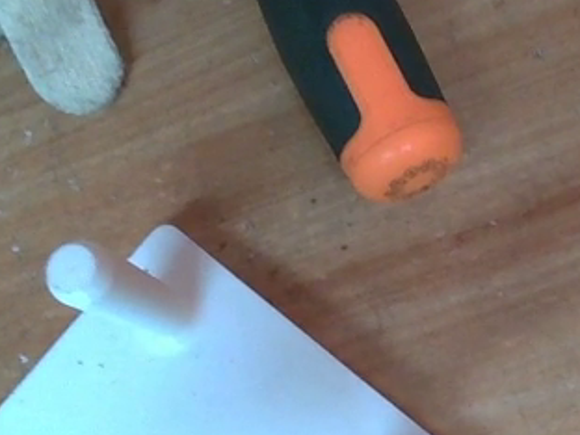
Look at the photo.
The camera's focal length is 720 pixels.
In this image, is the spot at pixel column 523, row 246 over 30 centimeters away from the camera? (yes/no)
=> no
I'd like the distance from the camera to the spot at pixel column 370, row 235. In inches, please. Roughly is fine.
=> about 8 inches
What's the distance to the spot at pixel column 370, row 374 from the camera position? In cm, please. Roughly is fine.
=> about 20 centimeters
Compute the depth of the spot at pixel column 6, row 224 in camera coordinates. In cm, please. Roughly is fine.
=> about 23 centimeters
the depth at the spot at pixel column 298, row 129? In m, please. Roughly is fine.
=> about 0.23 meters
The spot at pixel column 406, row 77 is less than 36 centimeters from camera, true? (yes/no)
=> yes
